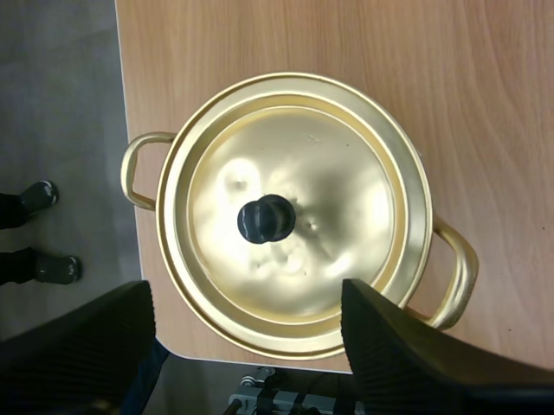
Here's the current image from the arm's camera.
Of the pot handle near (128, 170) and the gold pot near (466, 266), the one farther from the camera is the pot handle.
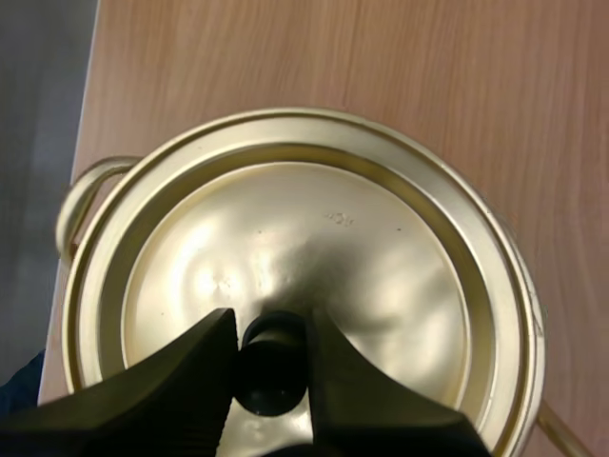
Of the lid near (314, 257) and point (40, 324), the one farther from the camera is point (40, 324).
